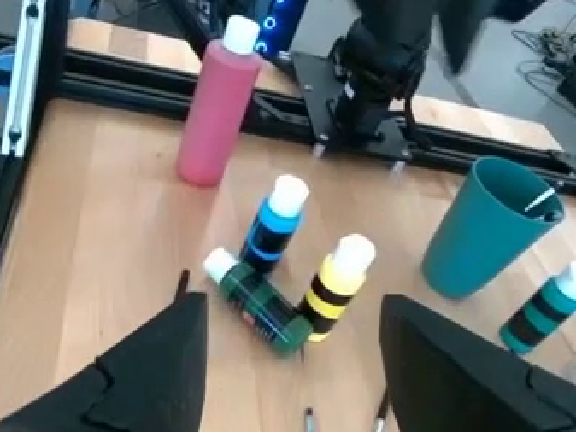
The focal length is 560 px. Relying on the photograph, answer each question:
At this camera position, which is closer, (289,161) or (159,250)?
(159,250)

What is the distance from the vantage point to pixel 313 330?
0.442m

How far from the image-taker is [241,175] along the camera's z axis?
582mm

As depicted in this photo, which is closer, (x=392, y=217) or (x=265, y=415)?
(x=265, y=415)

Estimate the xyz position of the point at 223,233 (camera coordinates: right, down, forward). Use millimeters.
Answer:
(-61, 16, 509)

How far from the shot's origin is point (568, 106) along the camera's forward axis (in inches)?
140.29

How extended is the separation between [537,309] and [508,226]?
3.46 inches

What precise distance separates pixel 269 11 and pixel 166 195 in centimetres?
185.7

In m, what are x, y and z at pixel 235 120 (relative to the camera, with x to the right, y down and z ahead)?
(-0.049, -0.087, 0.502)

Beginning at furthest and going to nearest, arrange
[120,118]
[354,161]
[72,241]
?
[354,161]
[120,118]
[72,241]

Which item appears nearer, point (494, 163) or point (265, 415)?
point (265, 415)

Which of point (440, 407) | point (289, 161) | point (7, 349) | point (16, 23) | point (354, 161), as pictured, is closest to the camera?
point (440, 407)

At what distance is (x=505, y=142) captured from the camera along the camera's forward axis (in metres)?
0.811

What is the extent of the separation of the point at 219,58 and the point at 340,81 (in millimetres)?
320

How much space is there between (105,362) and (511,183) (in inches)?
20.21

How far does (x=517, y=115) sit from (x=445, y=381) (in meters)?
3.414

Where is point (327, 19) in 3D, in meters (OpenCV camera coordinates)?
(0.214, -1.099, 3.139)

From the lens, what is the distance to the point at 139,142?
56.2 cm

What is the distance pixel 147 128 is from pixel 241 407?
12.68 inches

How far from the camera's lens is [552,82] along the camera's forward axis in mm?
3781

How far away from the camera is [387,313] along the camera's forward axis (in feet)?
0.348

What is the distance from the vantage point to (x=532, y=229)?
1.553 ft

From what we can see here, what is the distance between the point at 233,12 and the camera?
226.9 centimetres
